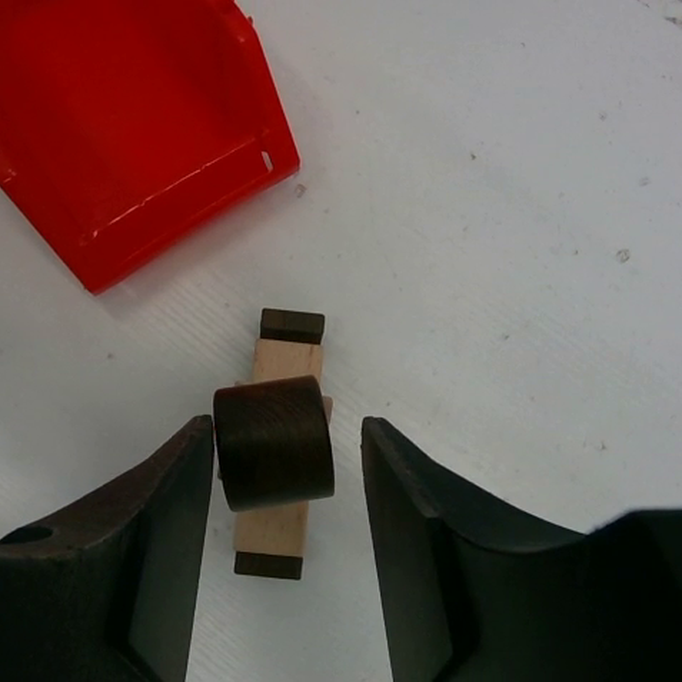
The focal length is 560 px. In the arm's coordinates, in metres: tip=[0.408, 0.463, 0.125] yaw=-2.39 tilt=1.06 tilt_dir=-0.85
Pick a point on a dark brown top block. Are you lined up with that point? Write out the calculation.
Dark brown top block: at (283, 325)
Where the gripper would land if lowered vertically: (292, 415)
Error right in the image ≈ 0.001 m
Error up in the image ≈ 0.047 m
Image right, in the arm's axes = (cos(yaw), sin(yaw)) = (cos(-2.39), sin(-2.39)) = (-0.731, -0.683)
Image up, in the arm's axes = (-sin(yaw), cos(yaw)) = (0.683, -0.731)
Move = error right * image right + error up * image up = 0.001 * (-0.731, -0.683) + 0.047 * (0.683, -0.731) = (0.031, -0.035) m
New position = tip + move = (0.408, 0.463) + (0.031, -0.035) = (0.439, 0.428) m
Length of the move = sqrt(0.031^2 + (-0.035)^2) = 0.047 m
Lined up (within 0.02 m)? 0.047 >= 0.02, so no
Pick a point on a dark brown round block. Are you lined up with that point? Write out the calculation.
Dark brown round block: at (275, 453)
Where the gripper would land if lowered vertically: (292, 415)
Error right in the image ≈ -0.004 m
Error up in the image ≈ -0.010 m
Image right, in the arm's axes = (cos(yaw), sin(yaw)) = (cos(-2.39), sin(-2.39)) = (-0.731, -0.683)
Image up, in the arm's axes = (-sin(yaw), cos(yaw)) = (0.683, -0.731)
Move = error right * image right + error up * image up = -0.004 * (-0.731, -0.683) + (-0.010) * (0.683, -0.731) = (-0.004, 0.010) m
New position = tip + move = (0.408, 0.463) + (-0.004, 0.010) = (0.404, 0.473) m
Length of the move = sqrt((-0.004)^2 + 0.010^2) = 0.011 m
Lined up (within 0.02 m)? 0.011 < 0.02, so yes
